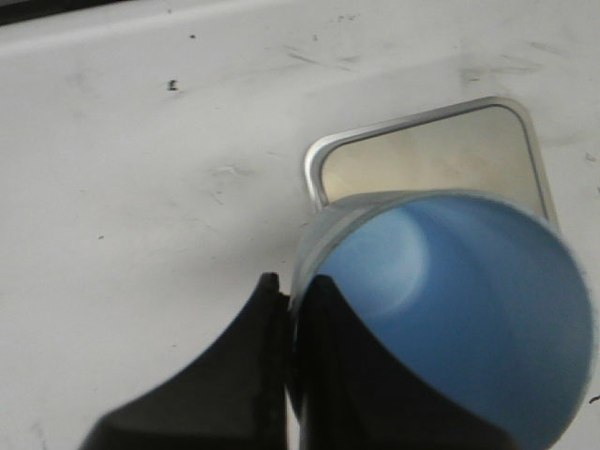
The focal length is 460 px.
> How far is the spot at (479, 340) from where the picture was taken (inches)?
approx. 6.4 in
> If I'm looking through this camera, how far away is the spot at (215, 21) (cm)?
approx. 31.3 cm
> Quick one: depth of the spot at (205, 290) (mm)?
approx. 306 mm
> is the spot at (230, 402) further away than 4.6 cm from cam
yes
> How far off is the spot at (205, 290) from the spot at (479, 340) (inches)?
approx. 7.5 in
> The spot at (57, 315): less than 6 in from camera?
no
